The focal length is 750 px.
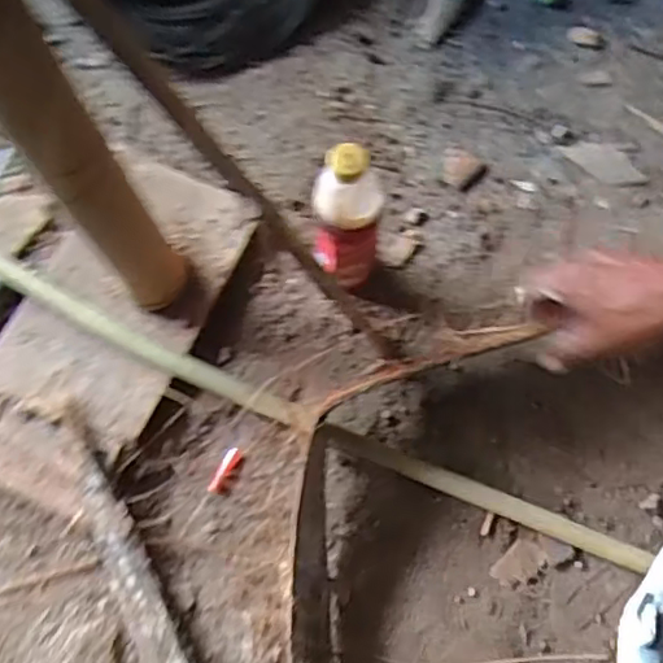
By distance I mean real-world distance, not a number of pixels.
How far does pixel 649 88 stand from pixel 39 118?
0.650 meters

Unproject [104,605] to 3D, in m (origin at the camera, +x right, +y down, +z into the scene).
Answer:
(-0.194, 0.233, 0.637)

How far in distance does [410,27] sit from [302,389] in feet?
1.350

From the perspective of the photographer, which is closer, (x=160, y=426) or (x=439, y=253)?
(x=160, y=426)

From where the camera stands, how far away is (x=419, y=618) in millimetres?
652

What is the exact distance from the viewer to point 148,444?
2.223 ft

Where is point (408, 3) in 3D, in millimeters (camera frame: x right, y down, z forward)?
(83, -357, 811)

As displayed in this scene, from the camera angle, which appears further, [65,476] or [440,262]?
[440,262]

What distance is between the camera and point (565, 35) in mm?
820

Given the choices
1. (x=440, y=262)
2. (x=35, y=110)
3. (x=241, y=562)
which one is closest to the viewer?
(x=35, y=110)

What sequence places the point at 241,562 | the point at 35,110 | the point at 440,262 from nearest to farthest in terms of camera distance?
the point at 35,110, the point at 241,562, the point at 440,262

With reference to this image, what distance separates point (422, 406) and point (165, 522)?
0.256 metres

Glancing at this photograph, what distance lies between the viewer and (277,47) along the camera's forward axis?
79.5cm

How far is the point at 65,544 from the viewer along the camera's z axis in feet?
2.138

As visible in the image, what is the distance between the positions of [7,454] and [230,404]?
20.2 cm

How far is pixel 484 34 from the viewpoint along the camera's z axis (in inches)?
32.15

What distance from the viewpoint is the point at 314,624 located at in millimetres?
617

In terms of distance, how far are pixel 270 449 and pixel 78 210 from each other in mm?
273

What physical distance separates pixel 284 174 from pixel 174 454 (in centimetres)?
29.7

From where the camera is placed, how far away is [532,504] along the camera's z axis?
2.222 ft

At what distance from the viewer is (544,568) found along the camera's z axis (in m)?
0.667

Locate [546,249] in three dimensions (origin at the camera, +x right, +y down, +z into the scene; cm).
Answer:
(21.6, -8.2, 75.2)

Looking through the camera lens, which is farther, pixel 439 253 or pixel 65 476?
pixel 439 253
